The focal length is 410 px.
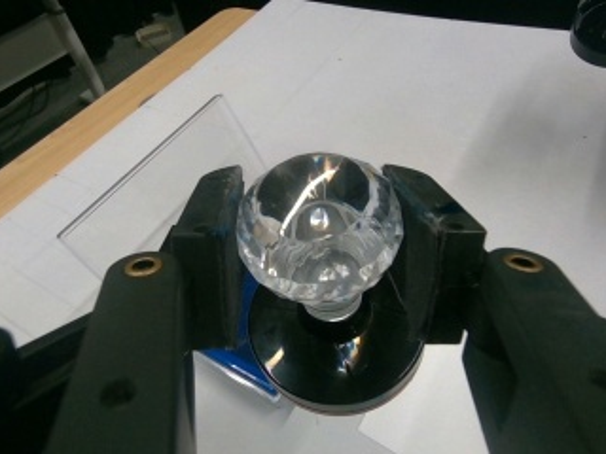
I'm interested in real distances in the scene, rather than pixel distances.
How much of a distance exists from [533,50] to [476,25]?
0.08 m

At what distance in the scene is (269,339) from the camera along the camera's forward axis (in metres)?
0.11

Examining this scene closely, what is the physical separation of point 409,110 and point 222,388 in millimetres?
295

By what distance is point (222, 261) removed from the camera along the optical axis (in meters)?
0.08

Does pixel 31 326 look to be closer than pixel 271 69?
Yes

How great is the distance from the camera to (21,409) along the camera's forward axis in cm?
6.1

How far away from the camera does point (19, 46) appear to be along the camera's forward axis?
1.44m

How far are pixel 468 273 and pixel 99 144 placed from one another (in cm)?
41.2

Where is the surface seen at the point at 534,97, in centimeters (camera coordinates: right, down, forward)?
(21.4, -12.0, 38.4)

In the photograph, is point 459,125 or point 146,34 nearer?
point 459,125

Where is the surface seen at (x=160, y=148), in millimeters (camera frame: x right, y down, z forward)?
(-86, -47, 244)

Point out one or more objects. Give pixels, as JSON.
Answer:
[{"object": "clear faceted crystal knob", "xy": [320, 231]}]

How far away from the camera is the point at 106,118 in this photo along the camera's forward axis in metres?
0.47

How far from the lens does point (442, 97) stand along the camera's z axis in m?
0.40

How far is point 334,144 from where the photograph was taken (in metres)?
0.37

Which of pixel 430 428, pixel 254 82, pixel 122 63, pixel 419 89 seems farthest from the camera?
pixel 122 63

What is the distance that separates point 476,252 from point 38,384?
0.08 m

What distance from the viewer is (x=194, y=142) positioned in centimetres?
26.1
